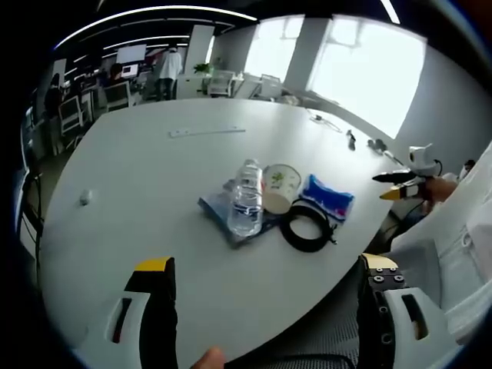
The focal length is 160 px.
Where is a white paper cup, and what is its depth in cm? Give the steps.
Position in the image: (280, 177)
Opposite edges: (280, 213), (282, 165)
Span in the image = sqrt((282 - 280)^2 + (213 - 165)^2) = 48 px
Real span: about 9.5 cm
Distance from the camera = focal length * real span / span in the image = 160 * 9.5 / 48 = 31.7 cm
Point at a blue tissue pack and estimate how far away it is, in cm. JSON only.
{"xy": [335, 203], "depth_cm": 37.0}
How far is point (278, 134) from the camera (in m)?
0.665
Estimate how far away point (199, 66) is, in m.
2.568
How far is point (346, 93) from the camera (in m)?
1.944
